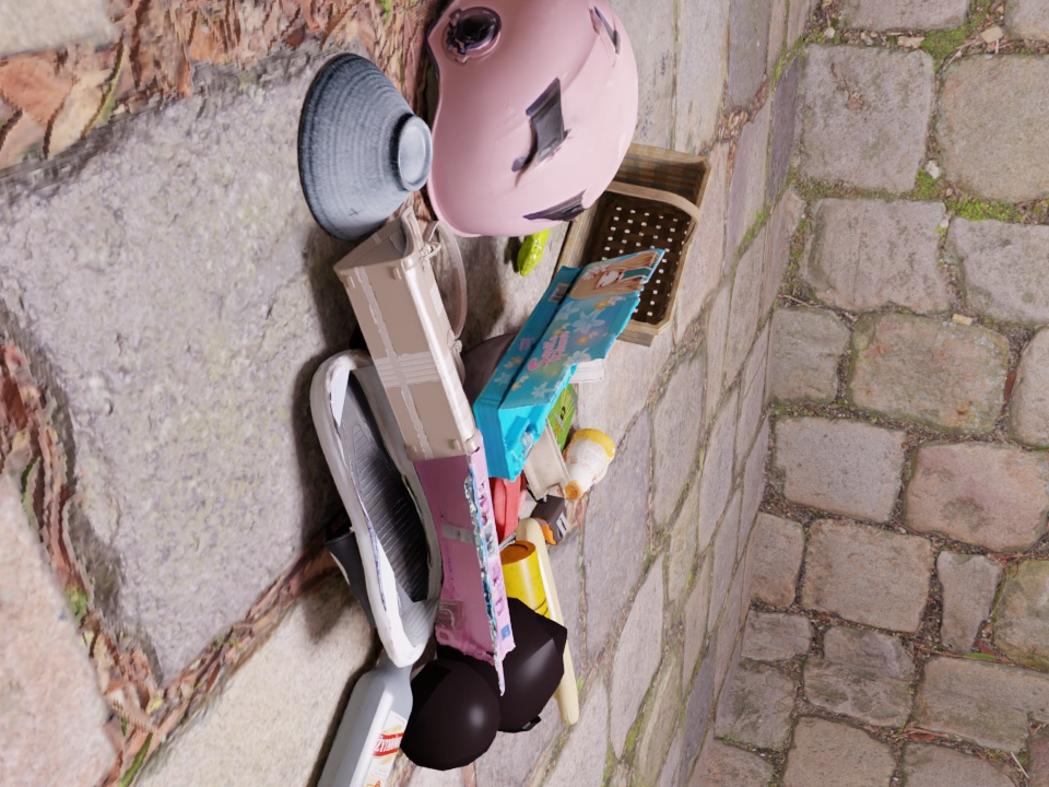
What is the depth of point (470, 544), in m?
0.849
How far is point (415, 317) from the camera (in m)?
0.808
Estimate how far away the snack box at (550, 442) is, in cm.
122.5
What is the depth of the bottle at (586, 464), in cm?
132.2
